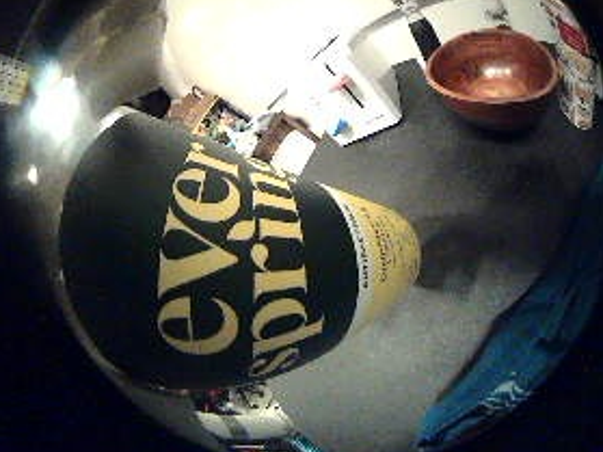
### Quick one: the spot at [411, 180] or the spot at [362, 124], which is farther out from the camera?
It would be the spot at [362, 124].

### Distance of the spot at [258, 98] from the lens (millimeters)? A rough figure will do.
I'd say 953 mm.

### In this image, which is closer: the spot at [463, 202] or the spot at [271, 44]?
Going with the spot at [463, 202].

